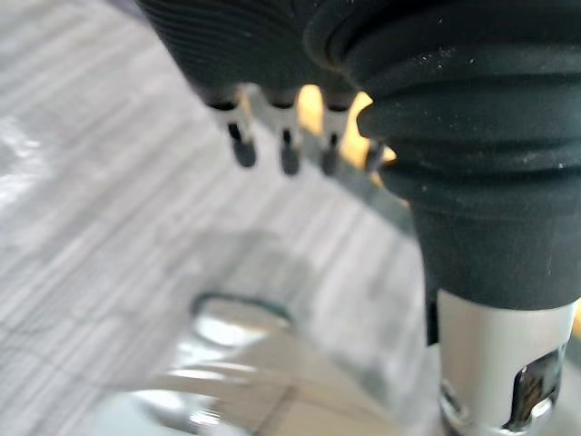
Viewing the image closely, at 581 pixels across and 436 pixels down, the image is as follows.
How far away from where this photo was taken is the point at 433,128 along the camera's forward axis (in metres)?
0.056

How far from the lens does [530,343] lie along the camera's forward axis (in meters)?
0.071

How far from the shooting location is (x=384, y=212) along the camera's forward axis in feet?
2.245

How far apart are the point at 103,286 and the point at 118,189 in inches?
7.19

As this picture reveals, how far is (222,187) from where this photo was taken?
0.586 metres

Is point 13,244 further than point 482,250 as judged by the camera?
Yes

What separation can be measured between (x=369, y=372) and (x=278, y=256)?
30.2cm

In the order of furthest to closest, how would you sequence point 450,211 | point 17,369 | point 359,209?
point 359,209
point 17,369
point 450,211

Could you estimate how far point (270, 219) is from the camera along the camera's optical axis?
595 mm

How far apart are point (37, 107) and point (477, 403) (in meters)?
0.777

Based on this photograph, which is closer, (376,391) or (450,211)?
(450,211)

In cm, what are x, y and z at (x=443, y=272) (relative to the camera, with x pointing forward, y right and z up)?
(7.4, 3.9, -1.2)

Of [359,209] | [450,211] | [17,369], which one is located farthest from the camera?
[359,209]

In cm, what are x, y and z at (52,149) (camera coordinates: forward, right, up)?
(51.9, -46.5, 14.6)

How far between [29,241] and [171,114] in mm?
350

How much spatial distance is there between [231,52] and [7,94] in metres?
0.730

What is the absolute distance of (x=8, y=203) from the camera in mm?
475

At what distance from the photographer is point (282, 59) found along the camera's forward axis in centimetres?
9.1

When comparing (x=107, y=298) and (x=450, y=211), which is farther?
(x=107, y=298)

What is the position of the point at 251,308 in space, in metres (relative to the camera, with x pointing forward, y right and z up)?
(0.534, -0.093, -0.158)

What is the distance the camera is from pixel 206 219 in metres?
0.557

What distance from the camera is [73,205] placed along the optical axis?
0.501 meters

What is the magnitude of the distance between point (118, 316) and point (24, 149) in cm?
36.0
